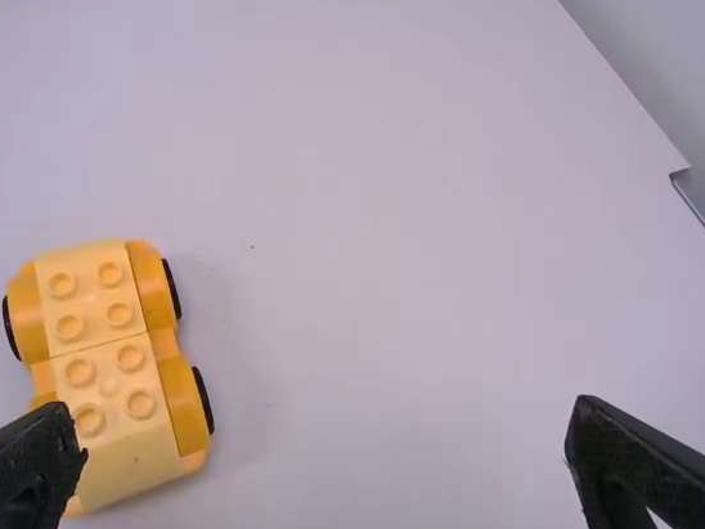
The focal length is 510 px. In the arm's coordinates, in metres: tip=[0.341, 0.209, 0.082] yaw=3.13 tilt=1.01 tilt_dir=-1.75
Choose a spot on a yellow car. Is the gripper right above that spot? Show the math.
Yellow car: pixel (93, 308)
Spot straight below the gripper: (249, 486)
Error right in the picture ≈ -0.063 m
Error up in the picture ≈ 0.051 m
Picture right, in the arm's axes = (cos(yaw), sin(yaw)) = (cos(3.13), sin(3.13)) = (-1.000, 0.012)
Picture up, in the arm's axes = (-sin(yaw), cos(yaw)) = (-0.012, -1.000)
Move = error right × picture right + error up × picture up = -0.063 × (-1.000, 0.012) + 0.051 × (-0.012, -1.000) = (0.062, -0.052) m
Target = tip + move = (0.341, 0.209) + (0.062, -0.052) = (0.403, 0.157) m
Distance to move = √(0.062² + (-0.052)²) = 0.081 m
Lined up (within 0.02 m)? 0.081 ≥ 0.02, so no
